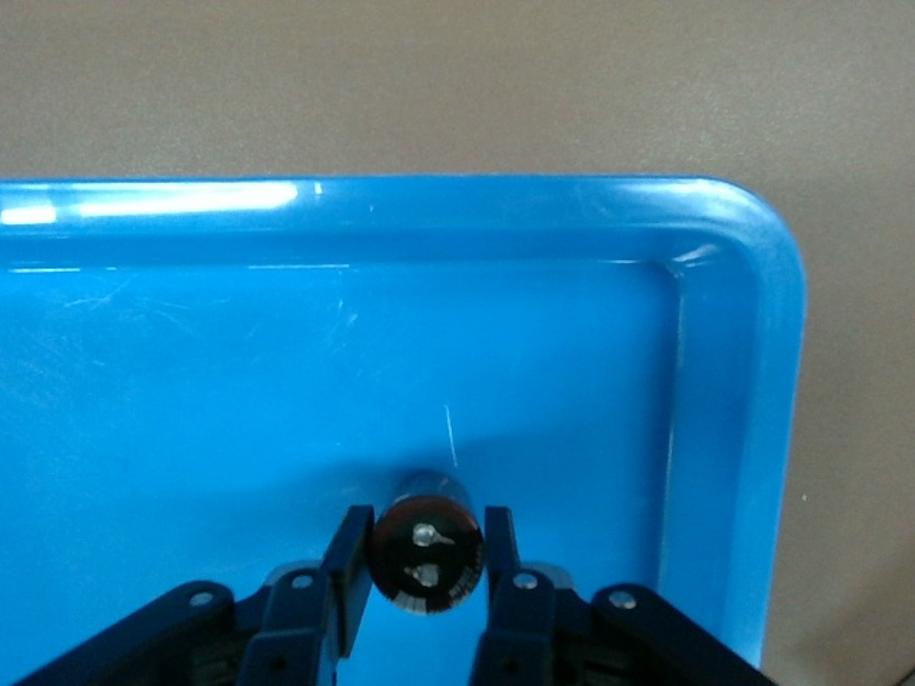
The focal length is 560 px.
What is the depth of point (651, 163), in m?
0.178
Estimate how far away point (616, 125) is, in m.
0.175
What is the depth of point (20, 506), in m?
0.182
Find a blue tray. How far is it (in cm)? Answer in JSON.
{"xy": [731, 429], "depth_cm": 17.3}
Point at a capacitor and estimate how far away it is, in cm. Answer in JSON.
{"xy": [425, 555], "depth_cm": 14.1}
